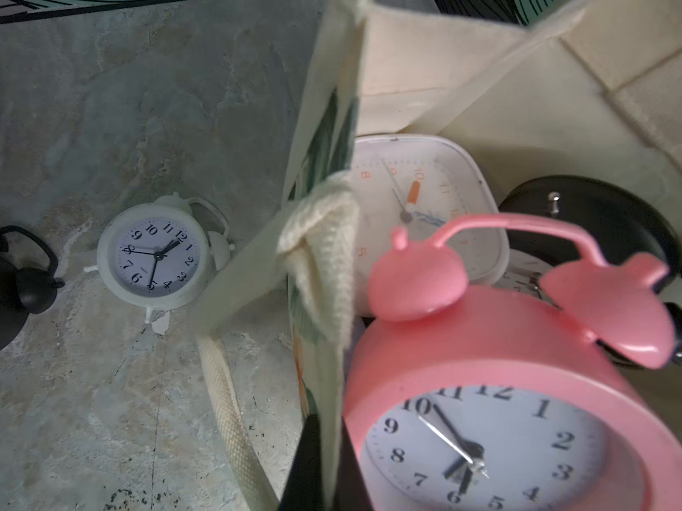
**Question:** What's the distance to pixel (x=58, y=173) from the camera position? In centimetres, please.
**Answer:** About 25.4 cm.

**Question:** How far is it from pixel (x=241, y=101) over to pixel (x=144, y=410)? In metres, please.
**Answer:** About 0.322 m.

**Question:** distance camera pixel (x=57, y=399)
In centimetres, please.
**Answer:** About 22.5 cm.

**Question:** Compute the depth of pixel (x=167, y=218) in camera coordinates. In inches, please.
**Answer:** About 9.9 in.

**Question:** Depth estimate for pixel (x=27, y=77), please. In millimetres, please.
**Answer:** About 261 mm.

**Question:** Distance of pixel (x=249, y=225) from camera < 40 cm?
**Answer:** Yes.

